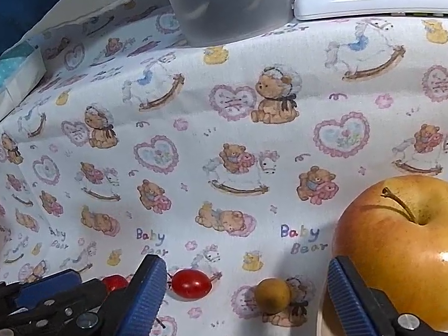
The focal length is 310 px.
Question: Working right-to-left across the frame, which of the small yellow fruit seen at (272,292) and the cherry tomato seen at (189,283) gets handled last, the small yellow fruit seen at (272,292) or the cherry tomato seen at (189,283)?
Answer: The cherry tomato

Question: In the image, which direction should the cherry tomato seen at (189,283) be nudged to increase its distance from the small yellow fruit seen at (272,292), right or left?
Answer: Left

